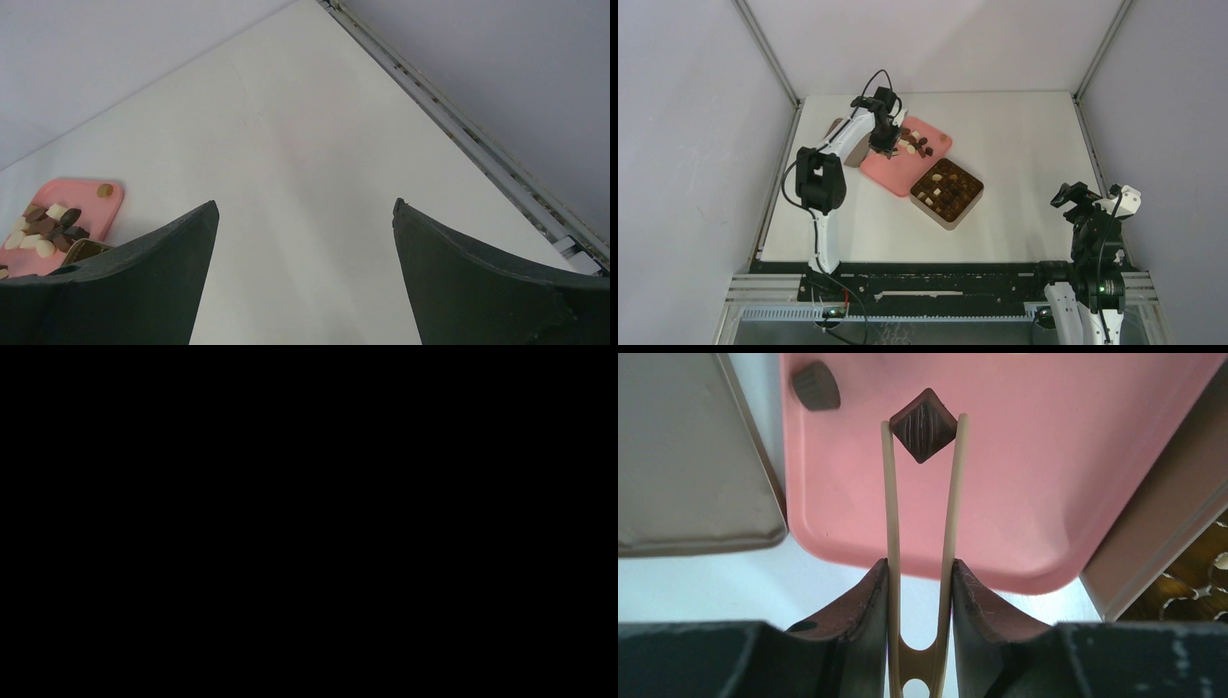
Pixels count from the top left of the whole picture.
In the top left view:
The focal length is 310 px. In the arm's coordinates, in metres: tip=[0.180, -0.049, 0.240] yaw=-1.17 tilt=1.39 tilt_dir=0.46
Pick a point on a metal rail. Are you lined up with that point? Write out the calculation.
Metal rail: at (467, 136)
Going straight down, the gripper lands at: (365, 283)
Offset right in the picture: about 0.159 m
Offset up in the picture: about 0.196 m
Picture right, in the arm's axes = (cos(yaw), sin(yaw)) = (cos(-1.17), sin(-1.17)) = (0.390, -0.921)
Picture up, in the arm's axes = (-sin(yaw), cos(yaw)) = (0.921, 0.390)
Move = offset right * picture right + offset up * picture up = 0.159 * (0.390, -0.921) + 0.196 * (0.921, 0.390) = (0.243, -0.070) m
Target = tip + move = (0.180, -0.049) + (0.243, -0.070) = (0.423, -0.119) m
Length of the move = sqrt(0.243^2 + (-0.070)^2) = 0.253 m
Lined up (within 0.02 m)? 0.253 >= 0.02, so no
